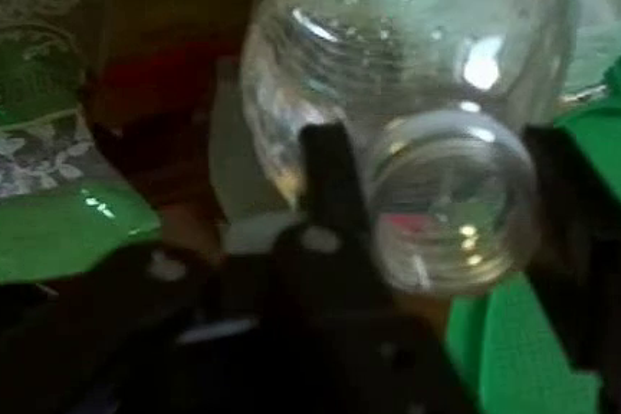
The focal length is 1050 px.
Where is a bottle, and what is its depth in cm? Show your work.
Location: (413, 20)
Edge pixels: (252, 22), (563, 80)
Size in pixels = √((563 - 252)² + (80 - 22)²) = 316 px
Physical size ≈ 5.6 cm
Distance from the camera = focal length · physical size / size in pixels = 1050 · 5.6 / 316 = 18.6 cm
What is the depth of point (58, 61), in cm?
53.5
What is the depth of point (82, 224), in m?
0.500
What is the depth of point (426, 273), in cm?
15.6
